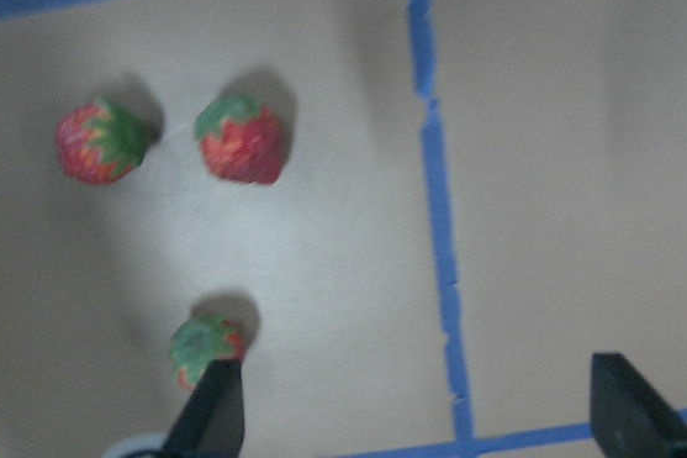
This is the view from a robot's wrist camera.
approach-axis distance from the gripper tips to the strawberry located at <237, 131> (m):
0.056
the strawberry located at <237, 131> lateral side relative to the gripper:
left
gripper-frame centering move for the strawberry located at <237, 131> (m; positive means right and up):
(-0.061, 0.064)
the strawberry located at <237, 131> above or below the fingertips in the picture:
above
